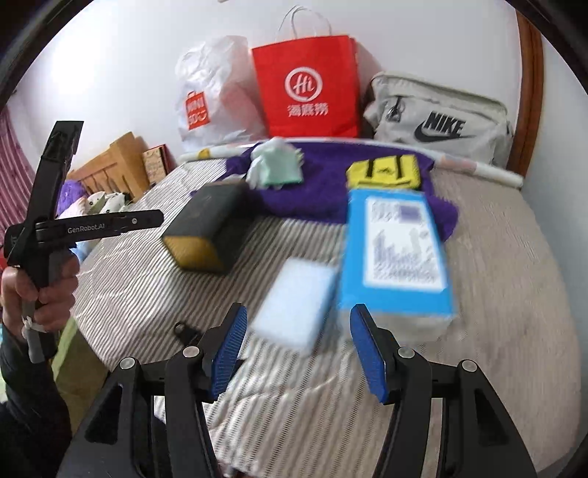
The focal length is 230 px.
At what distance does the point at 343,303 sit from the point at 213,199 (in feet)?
0.671

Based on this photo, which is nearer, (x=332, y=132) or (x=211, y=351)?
(x=211, y=351)

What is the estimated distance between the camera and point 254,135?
0.525 m

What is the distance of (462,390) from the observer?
0.049 meters

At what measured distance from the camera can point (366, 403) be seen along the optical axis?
0.146 meters

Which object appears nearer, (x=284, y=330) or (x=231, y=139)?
(x=284, y=330)

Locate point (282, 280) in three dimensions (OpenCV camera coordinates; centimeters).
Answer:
(-1.5, 2.7, 20.3)

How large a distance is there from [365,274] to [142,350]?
24.9 centimetres

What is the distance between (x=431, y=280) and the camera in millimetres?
149

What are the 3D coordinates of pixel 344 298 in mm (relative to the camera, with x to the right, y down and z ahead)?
(32, 33, 153)

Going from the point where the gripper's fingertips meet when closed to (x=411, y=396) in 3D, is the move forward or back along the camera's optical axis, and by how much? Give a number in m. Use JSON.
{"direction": "back", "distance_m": 0.077}

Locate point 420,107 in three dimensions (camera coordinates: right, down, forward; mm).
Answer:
(251, -292, 345)

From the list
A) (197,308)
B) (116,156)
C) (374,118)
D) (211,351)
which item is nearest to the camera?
(211,351)

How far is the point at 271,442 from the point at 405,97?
22.68 inches

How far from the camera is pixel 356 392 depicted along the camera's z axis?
0.508 ft

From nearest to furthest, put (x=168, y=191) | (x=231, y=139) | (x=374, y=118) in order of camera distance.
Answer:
(x=374, y=118) → (x=168, y=191) → (x=231, y=139)

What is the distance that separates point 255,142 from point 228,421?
51.8cm

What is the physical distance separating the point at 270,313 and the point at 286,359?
0.151ft

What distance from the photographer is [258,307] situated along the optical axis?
22.3cm

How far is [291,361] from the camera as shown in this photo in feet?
0.595

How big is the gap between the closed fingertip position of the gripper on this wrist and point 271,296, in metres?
0.068

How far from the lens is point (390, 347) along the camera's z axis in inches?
3.01

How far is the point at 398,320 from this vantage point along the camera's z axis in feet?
0.474

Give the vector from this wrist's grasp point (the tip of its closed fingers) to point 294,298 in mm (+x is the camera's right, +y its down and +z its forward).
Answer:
(-4, 4, 59)

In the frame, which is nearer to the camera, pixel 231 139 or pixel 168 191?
pixel 168 191

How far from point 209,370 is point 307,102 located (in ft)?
1.747

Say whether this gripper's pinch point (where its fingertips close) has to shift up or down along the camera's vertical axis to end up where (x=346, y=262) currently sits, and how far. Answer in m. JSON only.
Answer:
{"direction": "up", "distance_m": 0.027}
